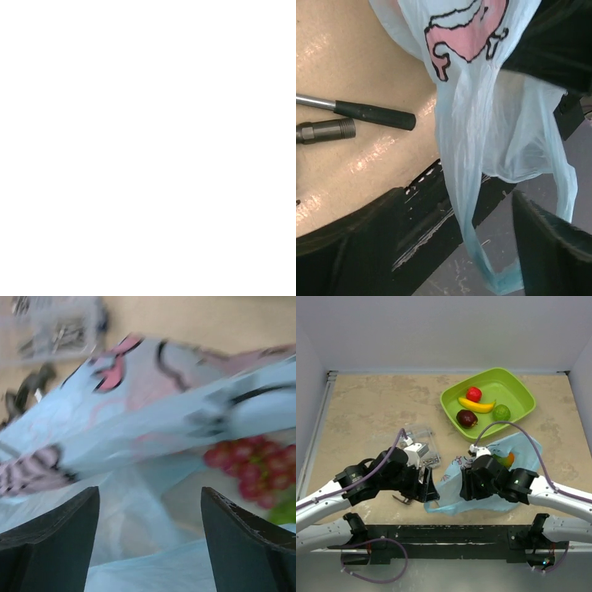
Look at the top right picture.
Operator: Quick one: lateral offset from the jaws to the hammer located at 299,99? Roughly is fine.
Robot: 14 centimeters left
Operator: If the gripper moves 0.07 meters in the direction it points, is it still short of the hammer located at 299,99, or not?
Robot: yes
